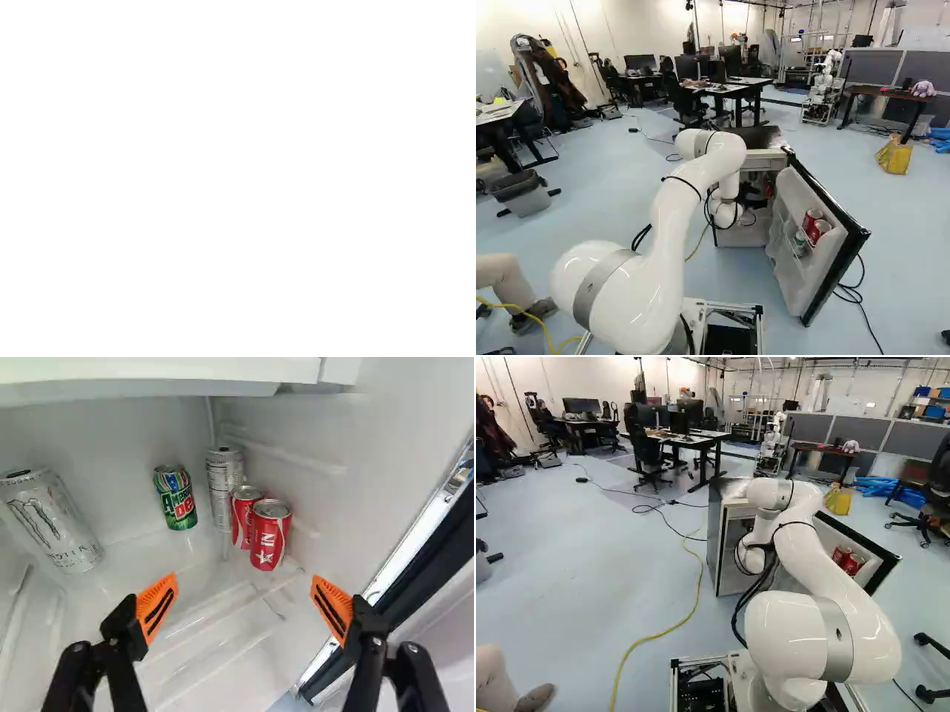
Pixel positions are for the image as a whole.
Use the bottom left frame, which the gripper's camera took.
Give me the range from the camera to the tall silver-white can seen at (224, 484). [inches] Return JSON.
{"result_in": 12}

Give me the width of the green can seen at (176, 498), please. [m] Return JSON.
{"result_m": 0.06}

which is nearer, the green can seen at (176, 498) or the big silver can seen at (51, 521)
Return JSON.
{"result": "big silver can"}

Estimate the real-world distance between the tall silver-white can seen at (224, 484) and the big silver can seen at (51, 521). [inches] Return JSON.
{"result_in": 10}

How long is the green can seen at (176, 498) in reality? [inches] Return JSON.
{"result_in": 5}

